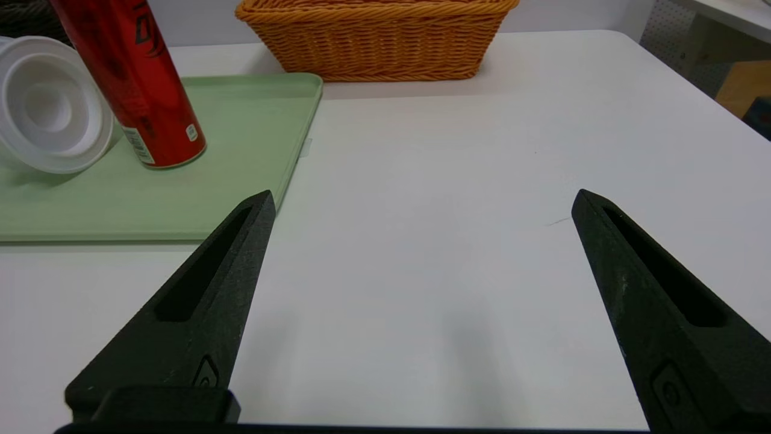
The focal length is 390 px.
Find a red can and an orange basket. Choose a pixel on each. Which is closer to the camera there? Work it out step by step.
Red can: at (111, 28), depth ≈ 25.7 cm
Orange basket: at (344, 40), depth ≈ 40.6 cm
Comparison: 25.7 < 40.6
Closer to the camera: red can
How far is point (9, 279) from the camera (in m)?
0.253
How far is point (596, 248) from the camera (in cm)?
10.5
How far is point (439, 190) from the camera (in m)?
0.298
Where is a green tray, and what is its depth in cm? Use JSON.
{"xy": [121, 202], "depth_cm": 30.5}
